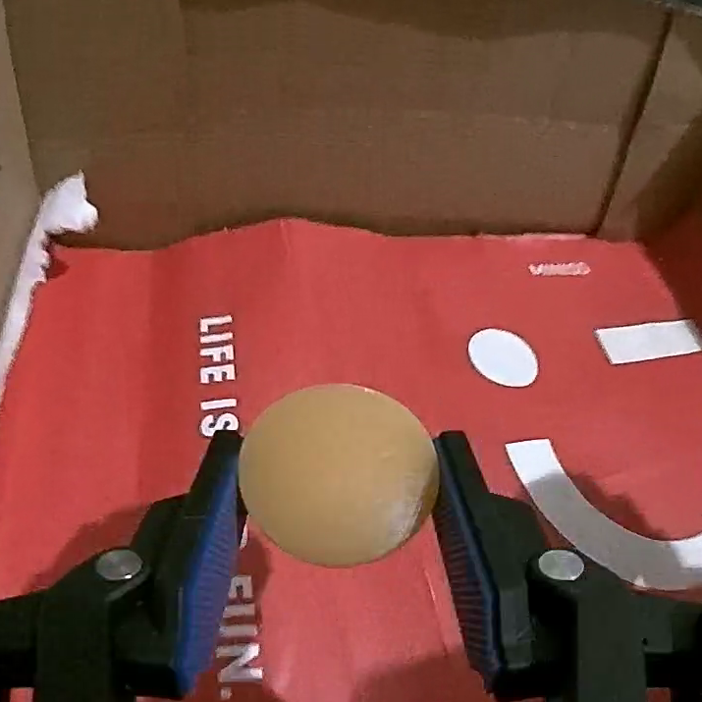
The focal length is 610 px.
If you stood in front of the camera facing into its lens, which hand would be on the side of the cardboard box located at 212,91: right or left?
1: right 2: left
1

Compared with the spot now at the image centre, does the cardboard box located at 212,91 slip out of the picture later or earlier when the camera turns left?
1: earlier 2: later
2

